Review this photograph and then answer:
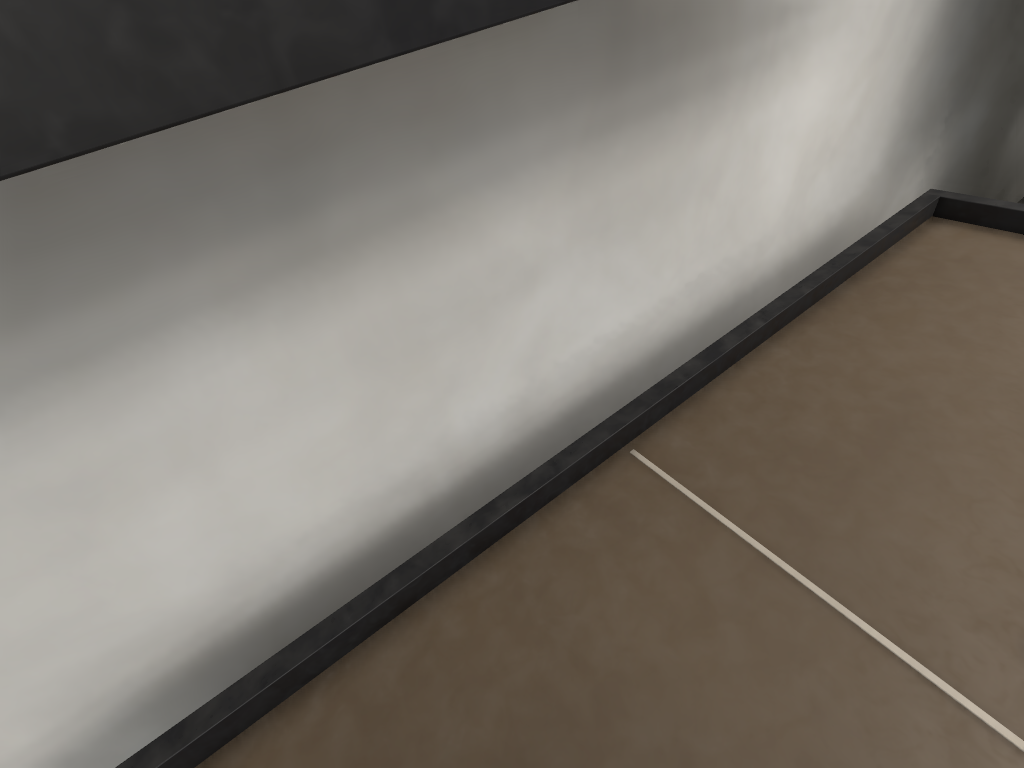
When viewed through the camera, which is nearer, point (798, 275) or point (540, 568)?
point (540, 568)

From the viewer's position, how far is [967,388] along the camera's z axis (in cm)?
80.4

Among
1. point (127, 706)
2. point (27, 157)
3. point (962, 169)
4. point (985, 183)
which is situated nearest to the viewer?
point (27, 157)

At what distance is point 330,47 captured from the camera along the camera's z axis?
221 mm

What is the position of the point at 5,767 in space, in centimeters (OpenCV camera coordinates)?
(-75.1, 56.8, 72.5)

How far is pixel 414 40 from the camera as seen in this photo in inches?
9.40

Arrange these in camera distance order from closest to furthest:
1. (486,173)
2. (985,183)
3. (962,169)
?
(486,173)
(962,169)
(985,183)

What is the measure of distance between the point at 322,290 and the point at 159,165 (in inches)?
8.49

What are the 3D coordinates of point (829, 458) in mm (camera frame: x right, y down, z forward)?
(491, 115, 756)

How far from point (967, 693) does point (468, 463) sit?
76.9 centimetres

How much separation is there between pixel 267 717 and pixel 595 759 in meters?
0.417

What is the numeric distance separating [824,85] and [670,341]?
0.656 m

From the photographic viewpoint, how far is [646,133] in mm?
867

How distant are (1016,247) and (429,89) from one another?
1.261m

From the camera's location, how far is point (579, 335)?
101.8cm

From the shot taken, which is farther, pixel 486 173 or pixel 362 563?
pixel 362 563

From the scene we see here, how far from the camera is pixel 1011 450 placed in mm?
711

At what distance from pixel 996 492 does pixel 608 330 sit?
65.8cm

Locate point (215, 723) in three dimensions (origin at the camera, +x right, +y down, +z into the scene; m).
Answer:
(-0.357, 0.408, 0.588)

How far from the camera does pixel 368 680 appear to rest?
2.100ft

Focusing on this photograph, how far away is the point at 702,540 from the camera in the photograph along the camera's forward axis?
0.696 m

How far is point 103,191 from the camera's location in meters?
0.491

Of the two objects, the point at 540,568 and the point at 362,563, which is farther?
the point at 362,563
